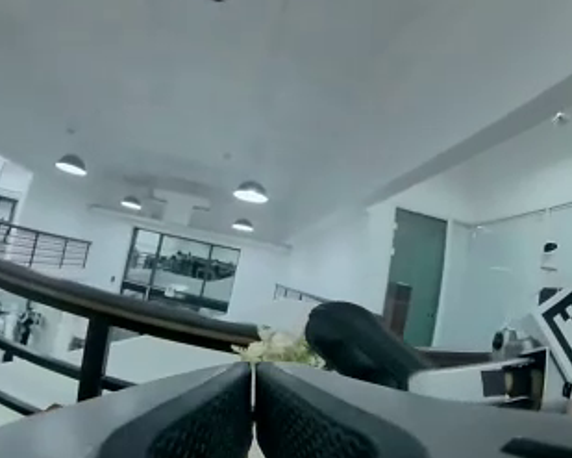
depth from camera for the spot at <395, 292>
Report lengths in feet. roughly 7.3ft
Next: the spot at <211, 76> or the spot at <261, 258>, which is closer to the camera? the spot at <211, 76>
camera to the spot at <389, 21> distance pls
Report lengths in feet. roughly 7.3ft
